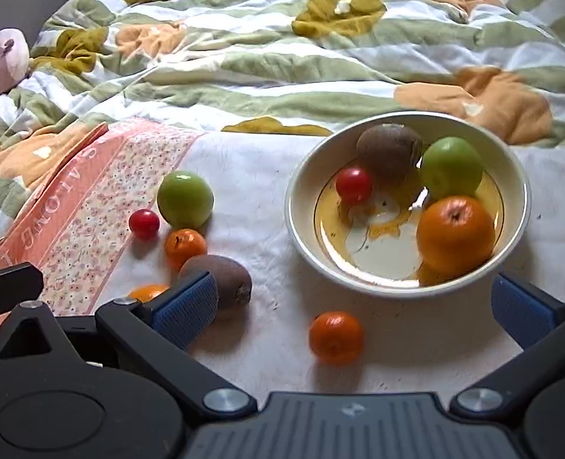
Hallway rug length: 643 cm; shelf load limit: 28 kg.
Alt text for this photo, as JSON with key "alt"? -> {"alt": "A gripper above a white cloth with colorful round fruit-like items, some in a cream bowl and some loose"}
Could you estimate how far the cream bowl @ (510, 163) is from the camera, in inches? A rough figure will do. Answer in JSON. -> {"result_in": 13}
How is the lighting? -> The scene is brightly lit, with soft shadows beside the objects.
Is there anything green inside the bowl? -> Yes, a round green item.
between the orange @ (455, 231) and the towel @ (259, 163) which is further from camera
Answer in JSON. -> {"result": "towel"}
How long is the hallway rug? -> The hallway rug is 643 cm long.
